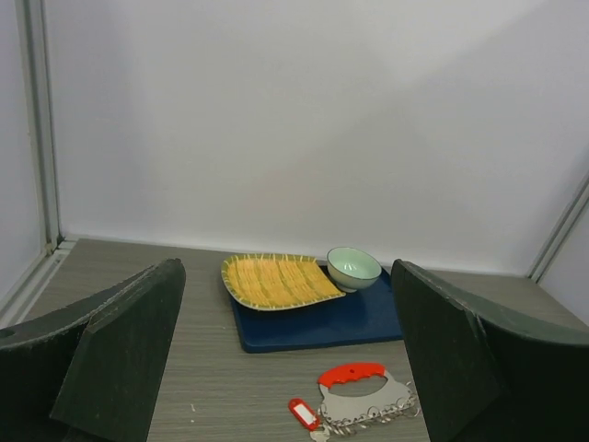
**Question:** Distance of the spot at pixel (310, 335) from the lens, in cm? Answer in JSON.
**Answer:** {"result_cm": 58.7}

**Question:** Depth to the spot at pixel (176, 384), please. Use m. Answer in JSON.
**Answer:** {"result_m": 0.458}

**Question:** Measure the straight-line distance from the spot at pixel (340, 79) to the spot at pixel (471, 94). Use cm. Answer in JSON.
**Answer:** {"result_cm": 28.1}

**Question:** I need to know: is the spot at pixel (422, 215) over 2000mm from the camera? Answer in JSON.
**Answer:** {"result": false}

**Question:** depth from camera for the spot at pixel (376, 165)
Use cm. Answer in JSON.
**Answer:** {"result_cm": 77.1}

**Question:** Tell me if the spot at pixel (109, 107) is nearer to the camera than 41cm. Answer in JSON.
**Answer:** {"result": false}

